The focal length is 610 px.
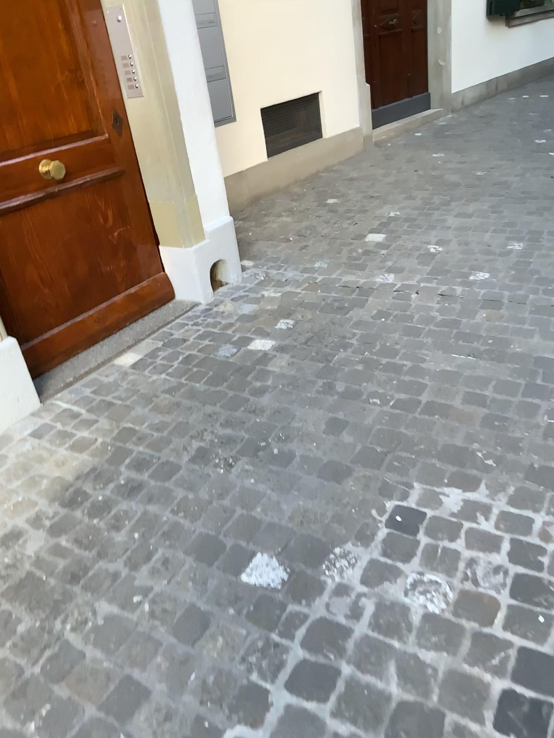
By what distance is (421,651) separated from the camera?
4.44ft

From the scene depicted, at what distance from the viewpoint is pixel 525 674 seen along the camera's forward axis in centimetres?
128

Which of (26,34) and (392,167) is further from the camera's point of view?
(392,167)

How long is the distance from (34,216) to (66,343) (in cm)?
56

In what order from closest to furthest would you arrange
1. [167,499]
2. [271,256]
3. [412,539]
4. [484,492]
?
1. [412,539]
2. [484,492]
3. [167,499]
4. [271,256]

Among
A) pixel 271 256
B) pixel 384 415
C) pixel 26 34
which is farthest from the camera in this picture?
pixel 271 256

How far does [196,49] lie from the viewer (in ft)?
9.65

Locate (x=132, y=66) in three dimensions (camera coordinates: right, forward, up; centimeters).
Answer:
(-62, 268, 129)

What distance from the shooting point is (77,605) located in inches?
62.7

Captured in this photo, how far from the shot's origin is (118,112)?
2.78 m

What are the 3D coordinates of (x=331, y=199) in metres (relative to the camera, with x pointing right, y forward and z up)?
(0.41, 4.43, 1.17)

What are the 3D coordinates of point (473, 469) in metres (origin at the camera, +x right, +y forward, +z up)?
(0.59, 1.85, -0.33)

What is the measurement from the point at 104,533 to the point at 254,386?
2.79 feet

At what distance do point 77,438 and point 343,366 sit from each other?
3.46 ft

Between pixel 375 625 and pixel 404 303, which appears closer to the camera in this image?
pixel 375 625

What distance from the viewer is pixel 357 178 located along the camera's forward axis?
479 cm

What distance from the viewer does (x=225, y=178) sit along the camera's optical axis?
4465 millimetres

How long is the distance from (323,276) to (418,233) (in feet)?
2.58

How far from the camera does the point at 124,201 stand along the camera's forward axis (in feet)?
9.59

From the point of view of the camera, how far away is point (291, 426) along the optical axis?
85.3 inches

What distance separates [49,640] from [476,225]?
3.19 metres

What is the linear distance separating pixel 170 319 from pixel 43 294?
0.64 m
